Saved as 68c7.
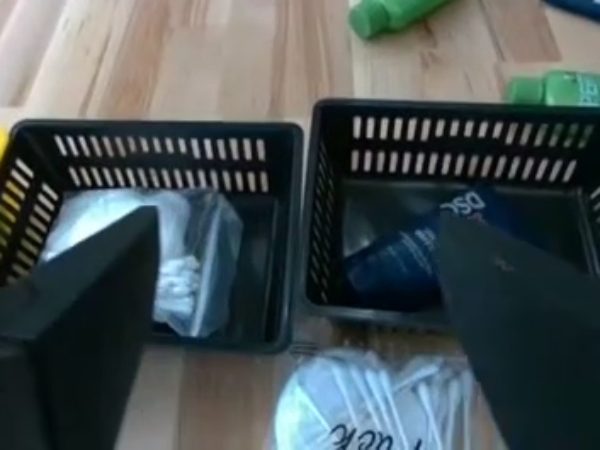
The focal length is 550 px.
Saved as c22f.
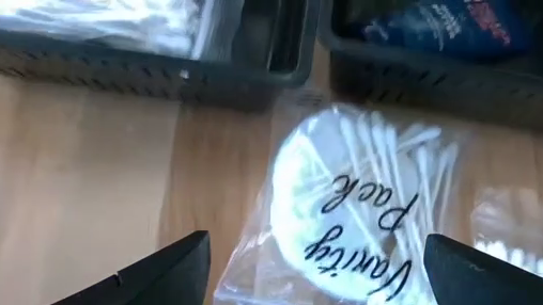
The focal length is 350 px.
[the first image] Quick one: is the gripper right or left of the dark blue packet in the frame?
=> left
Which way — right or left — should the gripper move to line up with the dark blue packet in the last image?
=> right
